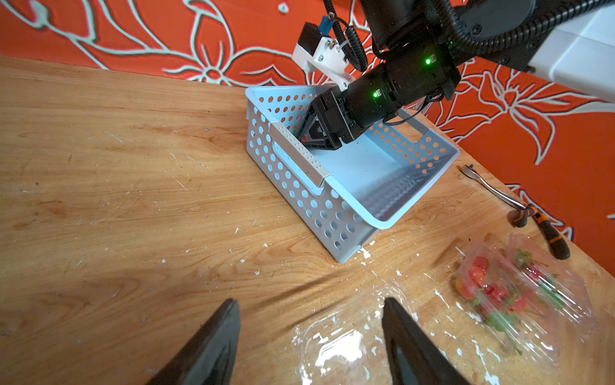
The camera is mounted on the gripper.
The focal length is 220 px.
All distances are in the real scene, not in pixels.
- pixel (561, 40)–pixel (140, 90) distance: 461 millimeters
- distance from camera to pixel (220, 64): 411 millimeters
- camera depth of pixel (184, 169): 249 millimeters
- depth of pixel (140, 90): 314 millimeters
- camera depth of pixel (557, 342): 232 millimeters
